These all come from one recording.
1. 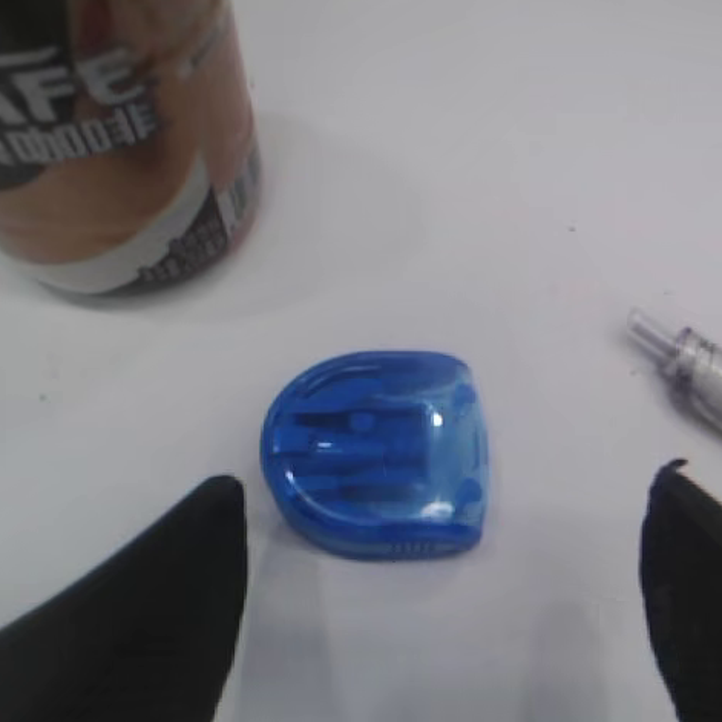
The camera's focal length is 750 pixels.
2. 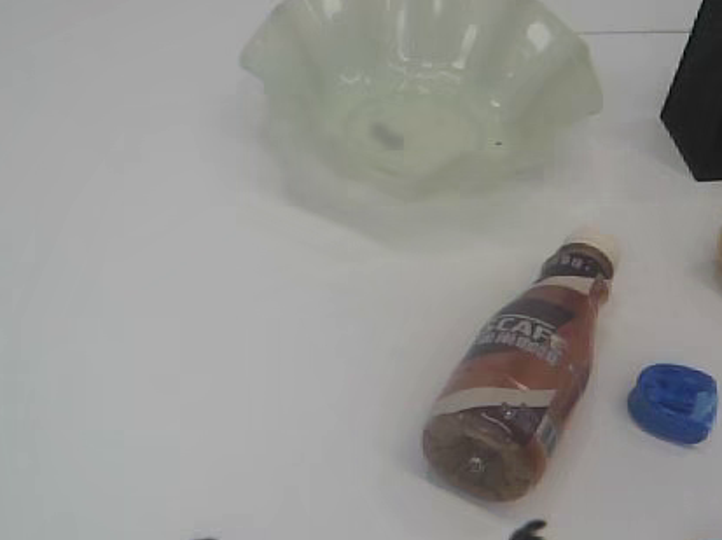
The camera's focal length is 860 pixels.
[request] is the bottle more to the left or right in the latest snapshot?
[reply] right
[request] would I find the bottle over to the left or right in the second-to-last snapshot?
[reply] left
